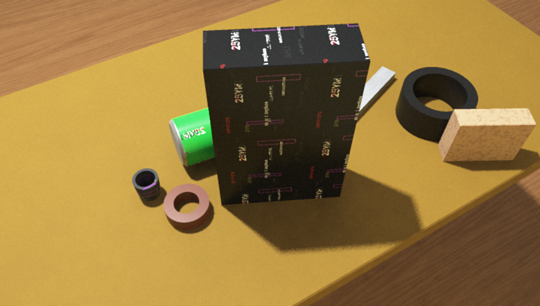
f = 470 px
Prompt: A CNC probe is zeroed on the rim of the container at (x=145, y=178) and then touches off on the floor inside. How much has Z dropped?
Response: Approx. 28 mm.

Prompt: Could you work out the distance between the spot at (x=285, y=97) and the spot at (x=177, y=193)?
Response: Approx. 214 mm.

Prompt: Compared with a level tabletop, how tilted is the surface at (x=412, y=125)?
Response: Approx. 90 degrees.

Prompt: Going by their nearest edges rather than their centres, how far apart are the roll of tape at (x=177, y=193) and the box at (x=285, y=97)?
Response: Approx. 14 mm.

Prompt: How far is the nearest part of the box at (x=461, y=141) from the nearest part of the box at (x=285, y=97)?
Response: Approx. 152 mm.

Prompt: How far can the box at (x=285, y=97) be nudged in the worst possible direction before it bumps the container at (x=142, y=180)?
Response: Approx. 77 mm.

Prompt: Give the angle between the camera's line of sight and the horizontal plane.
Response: Approx. 52 degrees.

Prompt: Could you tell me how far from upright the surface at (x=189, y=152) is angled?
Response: Approx. 21 degrees.

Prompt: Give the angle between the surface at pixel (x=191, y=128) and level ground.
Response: Approx. 17 degrees.

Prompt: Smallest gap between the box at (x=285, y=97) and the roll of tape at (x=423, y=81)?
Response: Approx. 126 mm.

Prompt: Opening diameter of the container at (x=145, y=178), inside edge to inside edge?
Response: Approx. 25 mm.

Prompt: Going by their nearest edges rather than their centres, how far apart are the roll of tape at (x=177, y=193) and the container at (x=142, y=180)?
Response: Approx. 16 mm.

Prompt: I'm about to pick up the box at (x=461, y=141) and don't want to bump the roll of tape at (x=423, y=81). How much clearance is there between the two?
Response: Approx. 6 mm.

